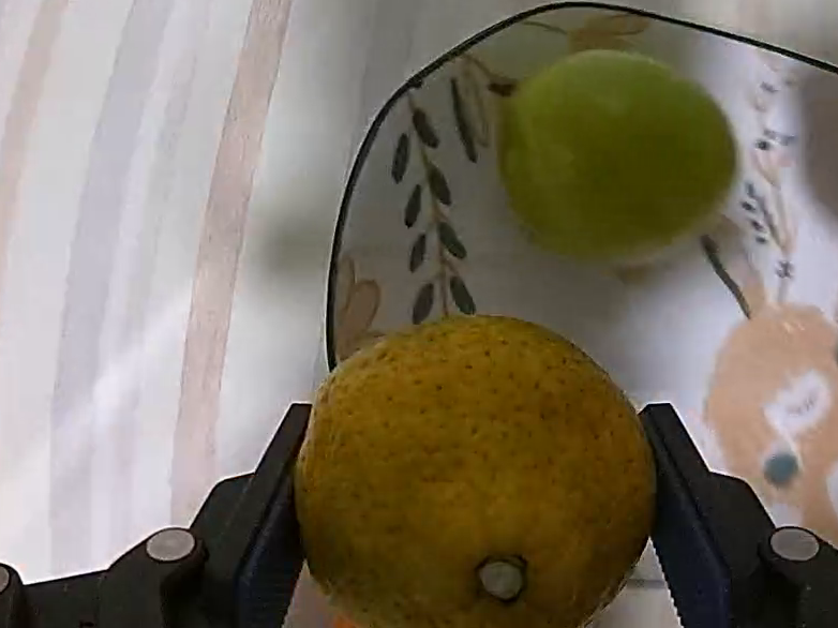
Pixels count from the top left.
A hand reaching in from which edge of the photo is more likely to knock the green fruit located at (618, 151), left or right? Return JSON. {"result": "right"}
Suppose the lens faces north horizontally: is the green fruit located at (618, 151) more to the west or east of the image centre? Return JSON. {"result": "east"}
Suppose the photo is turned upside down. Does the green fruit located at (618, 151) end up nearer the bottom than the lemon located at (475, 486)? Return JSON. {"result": "yes"}
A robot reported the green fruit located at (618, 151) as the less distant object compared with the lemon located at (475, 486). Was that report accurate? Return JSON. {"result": "no"}
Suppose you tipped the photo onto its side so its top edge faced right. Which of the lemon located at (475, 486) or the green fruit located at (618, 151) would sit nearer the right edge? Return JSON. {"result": "the green fruit"}
